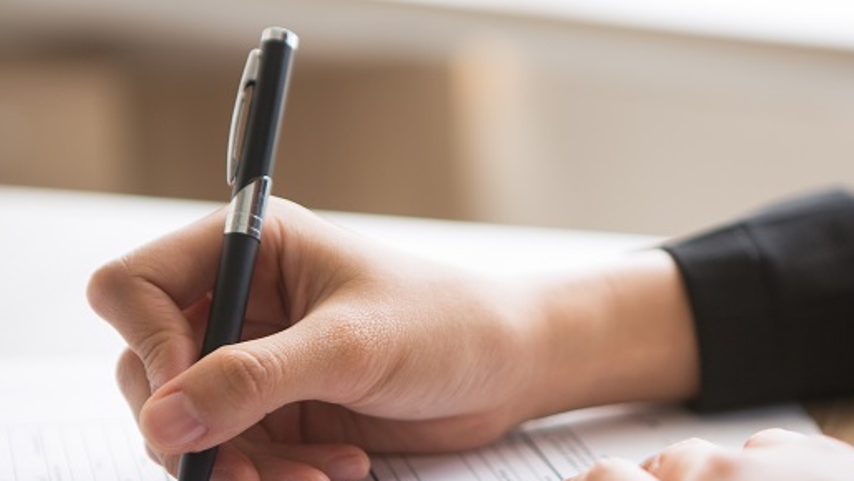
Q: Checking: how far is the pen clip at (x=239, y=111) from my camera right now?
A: 48.7 centimeters from the camera.
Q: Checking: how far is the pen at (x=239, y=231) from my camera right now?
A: 47.3 centimeters from the camera.
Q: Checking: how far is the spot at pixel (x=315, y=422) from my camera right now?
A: 50.9 centimeters from the camera.
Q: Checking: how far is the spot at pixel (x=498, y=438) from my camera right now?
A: 52.5 centimeters from the camera.
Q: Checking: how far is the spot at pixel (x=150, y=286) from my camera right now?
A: 48.5 centimeters from the camera.
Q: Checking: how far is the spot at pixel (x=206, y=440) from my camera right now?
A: 45.1 centimeters from the camera.
